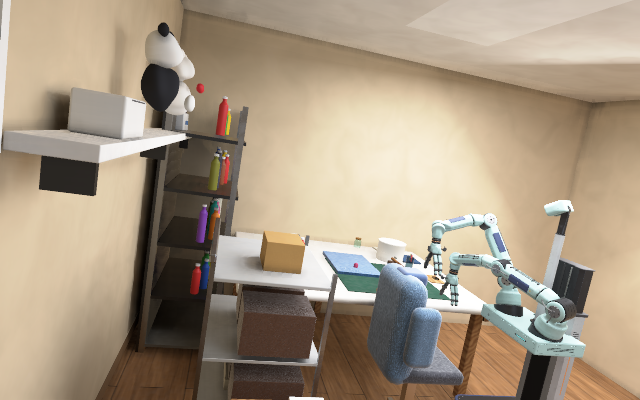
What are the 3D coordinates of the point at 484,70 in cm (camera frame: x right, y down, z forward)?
(157.5, -124.0, 403.9)

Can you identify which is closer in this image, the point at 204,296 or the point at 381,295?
the point at 381,295

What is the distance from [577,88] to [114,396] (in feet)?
15.349

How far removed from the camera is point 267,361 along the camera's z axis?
186.8 centimetres

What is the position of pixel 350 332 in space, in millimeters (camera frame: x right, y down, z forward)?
(294, 1279, 4069)

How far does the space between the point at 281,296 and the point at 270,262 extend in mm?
208

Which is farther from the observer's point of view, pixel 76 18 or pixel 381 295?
pixel 381 295

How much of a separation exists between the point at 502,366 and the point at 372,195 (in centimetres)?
200.6

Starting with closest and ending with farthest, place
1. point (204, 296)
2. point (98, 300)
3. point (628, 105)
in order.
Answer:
point (98, 300) → point (204, 296) → point (628, 105)

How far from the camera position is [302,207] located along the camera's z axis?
4.194m

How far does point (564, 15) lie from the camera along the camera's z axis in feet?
7.858

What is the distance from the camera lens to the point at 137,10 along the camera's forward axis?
2.141m

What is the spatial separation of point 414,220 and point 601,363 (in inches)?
89.26

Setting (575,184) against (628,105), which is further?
(575,184)

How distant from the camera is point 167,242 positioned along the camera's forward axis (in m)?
3.046

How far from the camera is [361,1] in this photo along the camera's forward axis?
8.977 ft

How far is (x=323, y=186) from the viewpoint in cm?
420.2

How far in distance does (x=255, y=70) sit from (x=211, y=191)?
1376mm

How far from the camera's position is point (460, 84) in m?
4.316

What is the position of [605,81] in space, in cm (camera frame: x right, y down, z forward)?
(248.8, -103.3, 367.6)

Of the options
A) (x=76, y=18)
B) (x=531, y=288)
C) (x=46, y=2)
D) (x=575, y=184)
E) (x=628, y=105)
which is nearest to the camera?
(x=46, y=2)

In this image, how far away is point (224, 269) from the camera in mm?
1876

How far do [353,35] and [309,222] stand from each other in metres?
1.792
